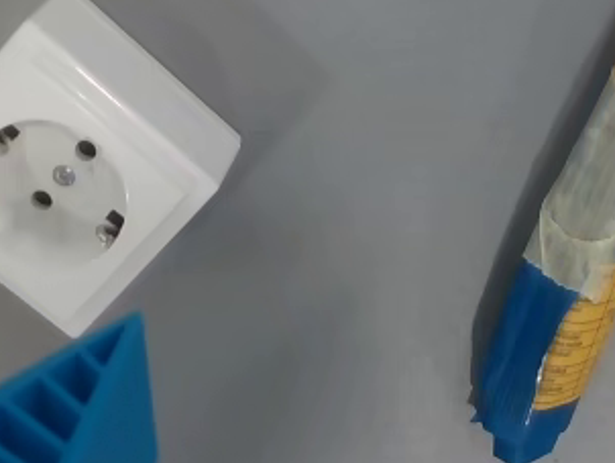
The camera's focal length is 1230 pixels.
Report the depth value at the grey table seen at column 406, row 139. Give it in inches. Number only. 14.1
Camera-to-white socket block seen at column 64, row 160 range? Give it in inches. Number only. 13.0
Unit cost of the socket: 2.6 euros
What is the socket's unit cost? The socket's unit cost is 2.6 euros.
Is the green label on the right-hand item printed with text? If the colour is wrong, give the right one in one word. Yellow
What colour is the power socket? The power socket is white.
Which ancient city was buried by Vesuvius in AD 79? Pompeii (Herculaneum was too)
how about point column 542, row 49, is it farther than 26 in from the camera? no
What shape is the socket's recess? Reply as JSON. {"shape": "round"}
